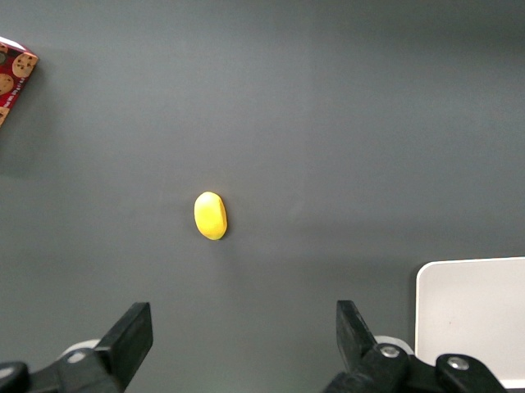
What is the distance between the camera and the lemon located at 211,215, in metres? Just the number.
0.529
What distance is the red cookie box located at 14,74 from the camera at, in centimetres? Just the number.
51.2
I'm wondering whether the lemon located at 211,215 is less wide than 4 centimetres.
Nope
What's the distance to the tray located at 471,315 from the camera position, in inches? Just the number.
23.4
